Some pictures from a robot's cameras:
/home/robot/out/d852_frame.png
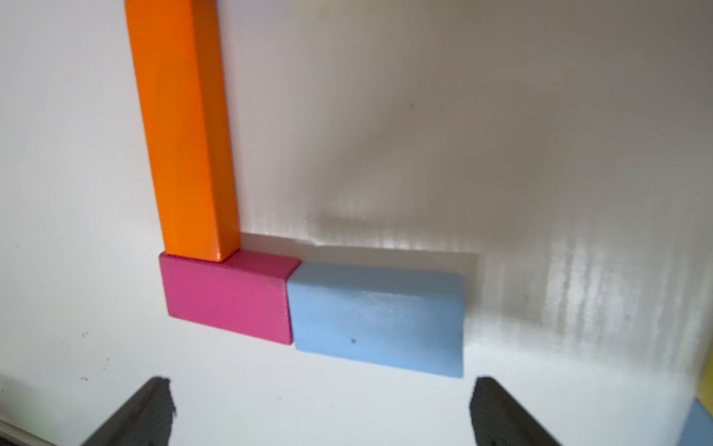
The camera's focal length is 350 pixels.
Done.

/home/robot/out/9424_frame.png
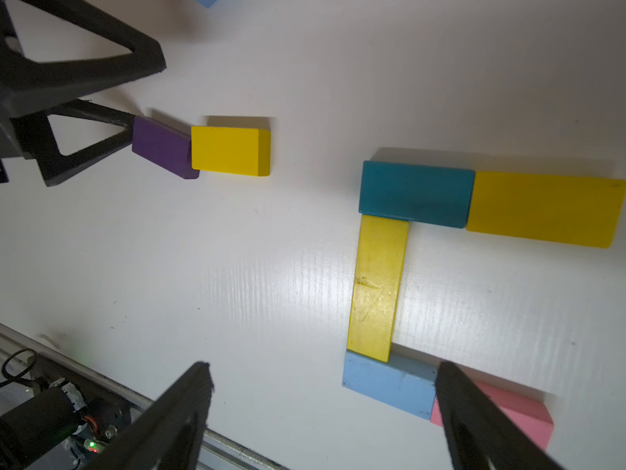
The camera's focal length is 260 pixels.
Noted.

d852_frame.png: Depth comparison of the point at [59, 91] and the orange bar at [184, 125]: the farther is the point at [59, 91].
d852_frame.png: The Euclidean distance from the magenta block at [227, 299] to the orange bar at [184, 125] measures 65mm.
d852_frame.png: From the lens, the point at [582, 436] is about 131mm away.
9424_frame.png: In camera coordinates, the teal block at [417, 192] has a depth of 146mm.
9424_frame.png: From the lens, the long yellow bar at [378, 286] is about 169mm away.
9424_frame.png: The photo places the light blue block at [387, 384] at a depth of 175mm.
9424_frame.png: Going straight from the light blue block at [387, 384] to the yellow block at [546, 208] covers 132mm.
